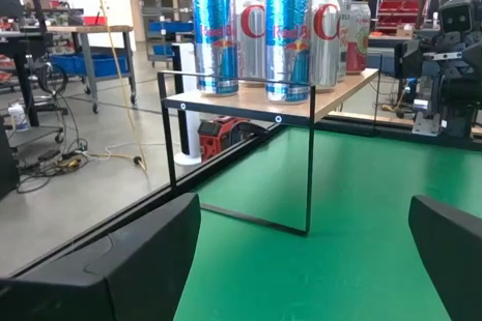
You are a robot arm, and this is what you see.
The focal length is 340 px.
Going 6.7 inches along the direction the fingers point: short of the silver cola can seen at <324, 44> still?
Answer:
Yep.
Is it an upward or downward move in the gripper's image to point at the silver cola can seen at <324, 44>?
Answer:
up
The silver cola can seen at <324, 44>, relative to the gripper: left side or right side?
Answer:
right
